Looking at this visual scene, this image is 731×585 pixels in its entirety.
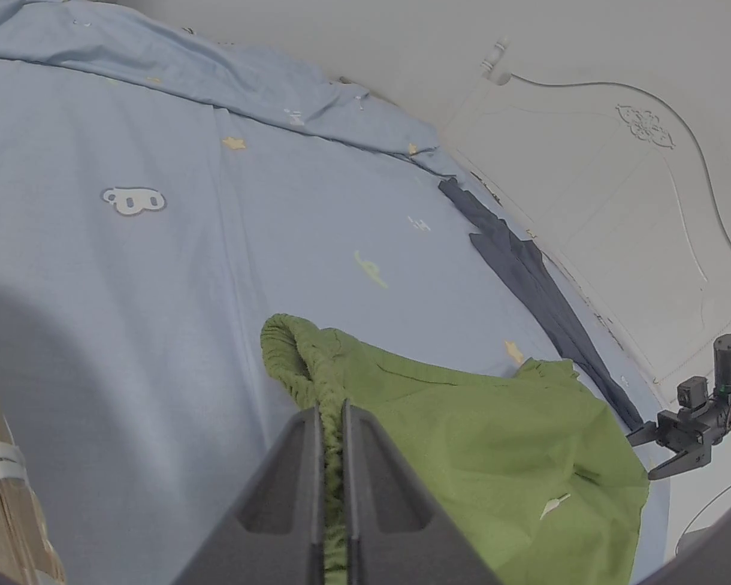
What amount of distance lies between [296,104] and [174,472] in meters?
0.557

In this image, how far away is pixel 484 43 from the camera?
1.116m

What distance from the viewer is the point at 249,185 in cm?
30.0

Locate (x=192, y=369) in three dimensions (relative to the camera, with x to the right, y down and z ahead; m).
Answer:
(-0.095, 0.045, 0.156)

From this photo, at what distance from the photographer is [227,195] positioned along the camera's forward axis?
0.269 meters

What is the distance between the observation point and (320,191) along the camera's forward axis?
38.2 cm

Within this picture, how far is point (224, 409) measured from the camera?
0.155m

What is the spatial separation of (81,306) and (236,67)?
48.1cm

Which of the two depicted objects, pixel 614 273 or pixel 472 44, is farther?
pixel 472 44

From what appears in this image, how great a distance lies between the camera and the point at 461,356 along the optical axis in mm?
317

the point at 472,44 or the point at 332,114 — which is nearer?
the point at 332,114

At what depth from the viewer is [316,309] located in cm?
24.5

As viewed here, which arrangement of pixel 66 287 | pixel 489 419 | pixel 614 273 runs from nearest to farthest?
1. pixel 66 287
2. pixel 489 419
3. pixel 614 273

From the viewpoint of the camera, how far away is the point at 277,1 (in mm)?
970

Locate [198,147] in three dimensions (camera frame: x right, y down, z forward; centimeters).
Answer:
(-18.6, -16.0, 29.1)

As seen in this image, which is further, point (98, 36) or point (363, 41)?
point (363, 41)

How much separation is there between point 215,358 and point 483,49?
161.5cm

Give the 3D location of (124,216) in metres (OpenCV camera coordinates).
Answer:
(-0.178, -0.053, 0.184)

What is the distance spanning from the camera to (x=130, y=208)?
19.2cm

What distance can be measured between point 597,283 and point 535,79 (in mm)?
799

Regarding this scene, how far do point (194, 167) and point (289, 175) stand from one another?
0.128m

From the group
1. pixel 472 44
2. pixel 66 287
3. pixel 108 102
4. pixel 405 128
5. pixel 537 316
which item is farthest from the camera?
pixel 472 44

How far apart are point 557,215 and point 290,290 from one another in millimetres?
1065
